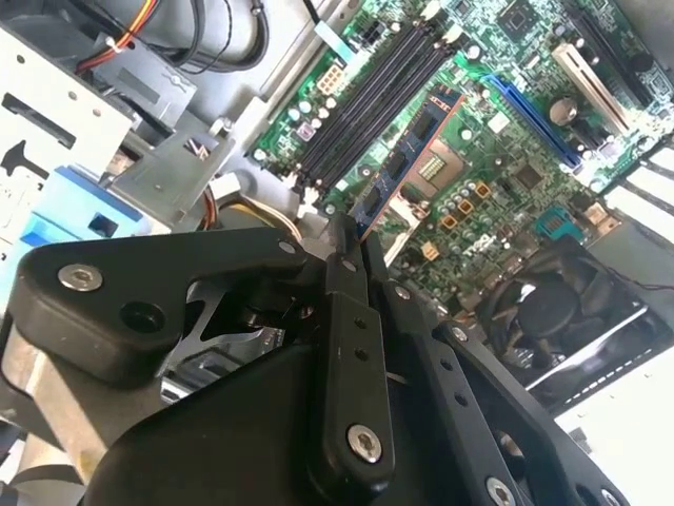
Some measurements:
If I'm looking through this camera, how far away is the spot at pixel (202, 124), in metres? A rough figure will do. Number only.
0.31
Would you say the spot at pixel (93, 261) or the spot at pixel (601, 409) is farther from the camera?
spot at pixel (601, 409)
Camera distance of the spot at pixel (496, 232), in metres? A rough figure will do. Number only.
0.36
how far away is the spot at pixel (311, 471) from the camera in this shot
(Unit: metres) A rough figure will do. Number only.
0.06
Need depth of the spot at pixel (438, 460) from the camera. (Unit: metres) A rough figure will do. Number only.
0.07
